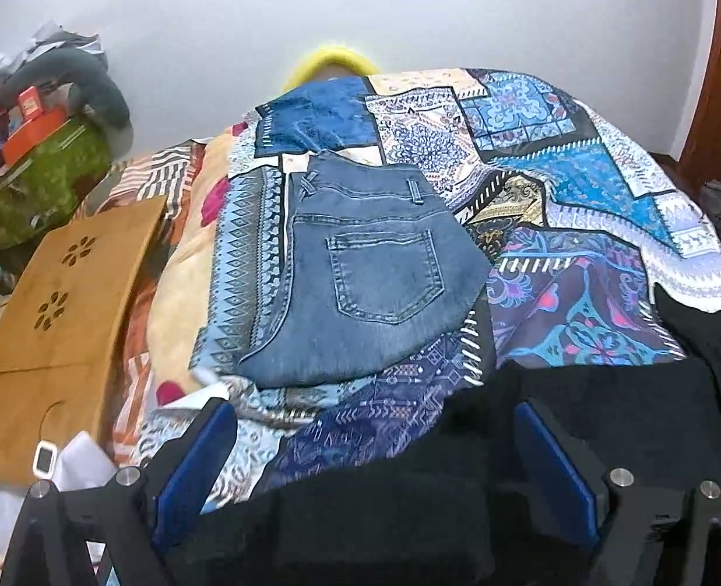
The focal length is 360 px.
1. Range to the surface at (239, 308) (centimetres)? Tell me briefly.
Somewhere near 37.1 cm.
2. Estimate the distance between the camera and the surface at (655, 187). Answer in centimetres. Tell me briefly.
Maybe 40.4 cm.
3. Report the depth value at the surface at (319, 236). Answer in centimetres. Tell me briefly.
Estimated at 41.4 cm.
